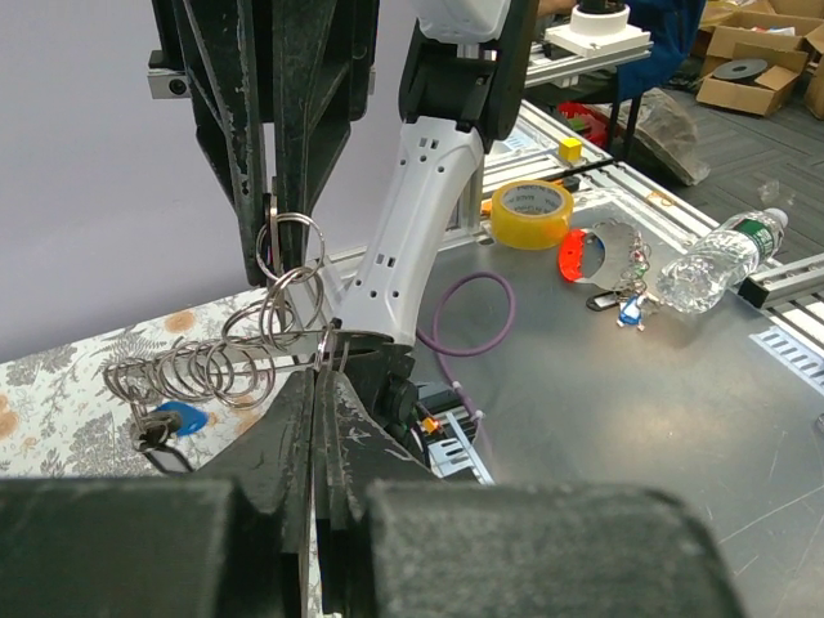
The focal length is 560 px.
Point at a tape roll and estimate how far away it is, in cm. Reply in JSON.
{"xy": [529, 202], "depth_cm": 76.6}
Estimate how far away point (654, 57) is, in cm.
125.2
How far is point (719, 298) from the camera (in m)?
0.59
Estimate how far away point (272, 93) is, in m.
0.14
